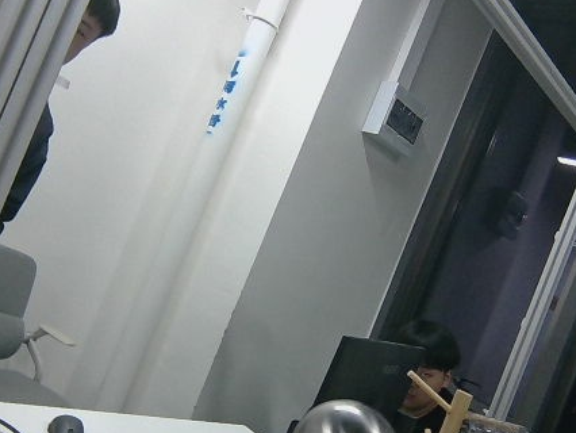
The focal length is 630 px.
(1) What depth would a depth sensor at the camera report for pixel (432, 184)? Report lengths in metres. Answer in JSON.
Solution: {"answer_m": 3.17}
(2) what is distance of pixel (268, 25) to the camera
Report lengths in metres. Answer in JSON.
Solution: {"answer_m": 2.67}
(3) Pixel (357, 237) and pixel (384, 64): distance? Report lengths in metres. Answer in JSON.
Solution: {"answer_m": 0.77}
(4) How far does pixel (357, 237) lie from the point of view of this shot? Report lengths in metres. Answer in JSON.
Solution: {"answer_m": 2.89}
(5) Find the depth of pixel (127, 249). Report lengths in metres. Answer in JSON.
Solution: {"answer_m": 2.91}
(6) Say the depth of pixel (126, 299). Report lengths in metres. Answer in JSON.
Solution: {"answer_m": 2.83}
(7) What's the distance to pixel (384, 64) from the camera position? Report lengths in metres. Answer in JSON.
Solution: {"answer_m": 2.72}
